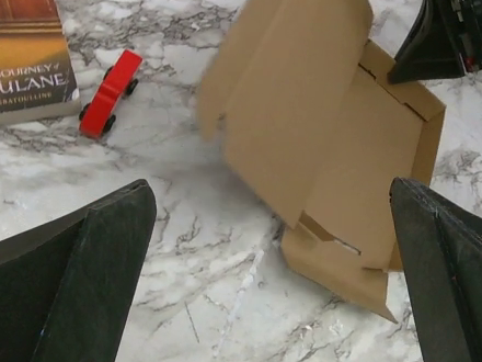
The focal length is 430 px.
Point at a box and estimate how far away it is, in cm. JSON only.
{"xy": [317, 128], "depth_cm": 38.5}
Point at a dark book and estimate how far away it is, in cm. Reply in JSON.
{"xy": [6, 67], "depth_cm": 31.0}
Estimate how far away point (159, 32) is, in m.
0.401
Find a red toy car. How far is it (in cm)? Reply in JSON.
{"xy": [98, 120], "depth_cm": 32.2}
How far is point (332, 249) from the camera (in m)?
0.401
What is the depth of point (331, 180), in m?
0.429
